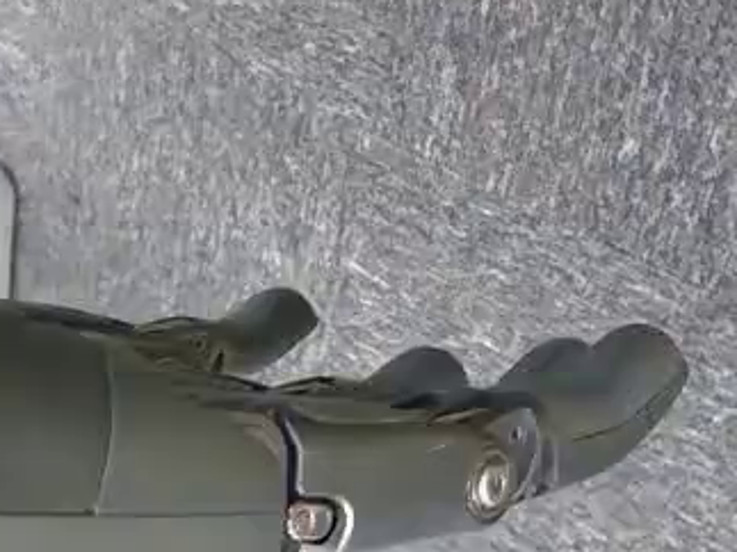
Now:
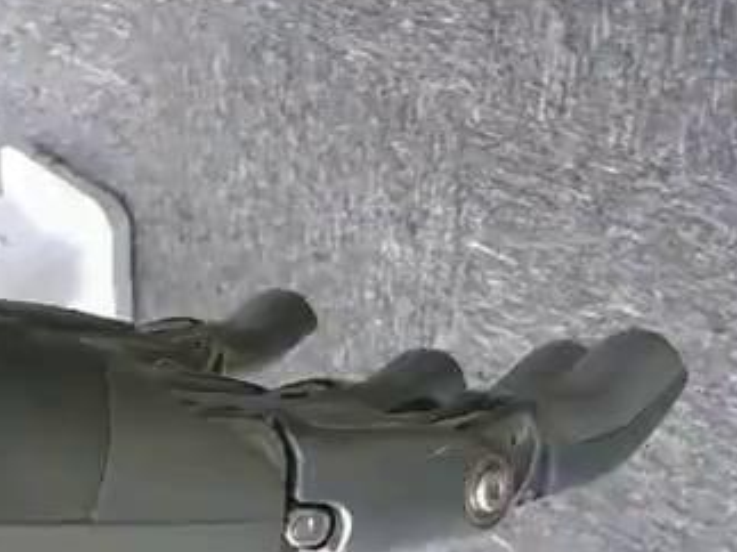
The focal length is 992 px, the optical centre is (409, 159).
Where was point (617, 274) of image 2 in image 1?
[481, 310]
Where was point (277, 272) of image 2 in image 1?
[159, 266]
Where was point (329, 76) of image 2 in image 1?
[230, 84]
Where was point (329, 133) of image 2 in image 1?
[224, 139]
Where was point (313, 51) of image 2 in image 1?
[217, 58]
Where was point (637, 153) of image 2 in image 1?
[512, 201]
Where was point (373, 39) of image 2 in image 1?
[276, 56]
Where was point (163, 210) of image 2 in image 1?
[51, 190]
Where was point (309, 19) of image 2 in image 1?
[216, 27]
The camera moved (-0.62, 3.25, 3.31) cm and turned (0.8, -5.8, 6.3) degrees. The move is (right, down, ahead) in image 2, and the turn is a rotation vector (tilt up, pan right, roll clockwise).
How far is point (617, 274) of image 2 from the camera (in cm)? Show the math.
Match in image 1: (481, 310)
Lens distortion: small
Without the rotation = (481, 310) rotated by (-0.8, 5.8, -6.3) degrees = (600, 312)
Disparity in y = 312 - 274 = 38 px
Pixels from centre = 312 - 159 = 153 px
Depth = (focal length * move down - pixels from centre * move ahead) / disparity = (992 * 3.25 - 153 * 3.31) / 38 = (3224 - 506.43) / 38 = 2717.57 / 38 = 71.5 cm
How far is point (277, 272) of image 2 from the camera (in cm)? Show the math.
Match in image 1: (159, 266)
Lens distortion: small
Without the rotation = (159, 266) rotated by (-0.8, 5.8, -6.3) degrees = (277, 299)
Disparity in y = 299 - 272 = 27 px
Pixels from centre = 299 - 159 = 140 px
Depth = (focal length * move down - pixels from centre * move ahead) / disparity = (992 * 3.25 - 140 * 3.31) / 27 = (3224 - 463.4) / 27 = 2760.6 / 27 = 102.2 cm
